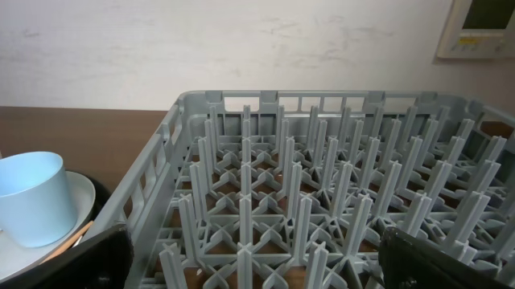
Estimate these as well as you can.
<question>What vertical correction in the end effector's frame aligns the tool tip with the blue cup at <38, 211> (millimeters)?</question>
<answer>Go 96 mm down.</answer>
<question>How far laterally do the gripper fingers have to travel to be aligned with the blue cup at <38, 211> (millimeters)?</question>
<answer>215 mm left or so.</answer>
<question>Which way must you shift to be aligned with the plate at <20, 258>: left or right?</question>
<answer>The plate at <20, 258>? left.</answer>
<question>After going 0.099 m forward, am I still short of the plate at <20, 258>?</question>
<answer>yes</answer>
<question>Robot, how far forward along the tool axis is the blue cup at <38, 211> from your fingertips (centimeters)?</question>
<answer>Close to 13.0 cm.</answer>
